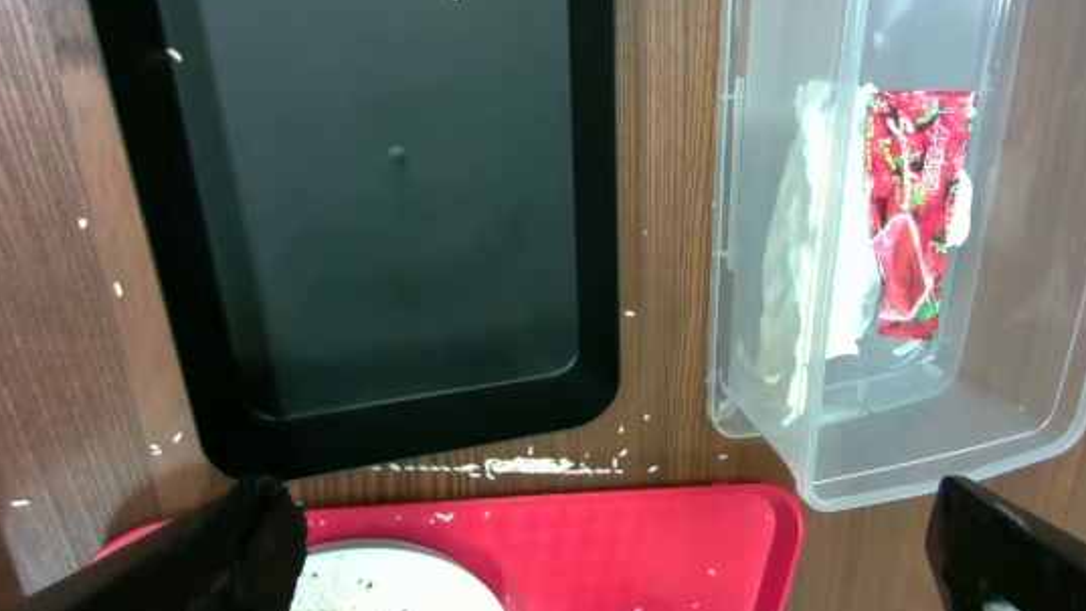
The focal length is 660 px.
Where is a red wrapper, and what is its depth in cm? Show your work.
Location: (919, 118)
Edges: (920, 92), (920, 338)
Size in pixels = 338 - 92 = 246 px
Real size ~ 12.9 cm
Depth = focal length * real size / size in pixels = 660 * 12.9 / 246 = 34.6 cm
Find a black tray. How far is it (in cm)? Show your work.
Location: (365, 106)
Edges: (138, 195), (615, 188)
Size in pixels = sqrt((615 - 138)**2 + (195 - 188)**2) = 477 px
Real size ~ 20.6 cm
Depth = focal length * real size / size in pixels = 660 * 20.6 / 477 = 28.5 cm
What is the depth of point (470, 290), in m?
0.327
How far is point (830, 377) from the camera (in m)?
0.421
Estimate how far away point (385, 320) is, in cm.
31.8
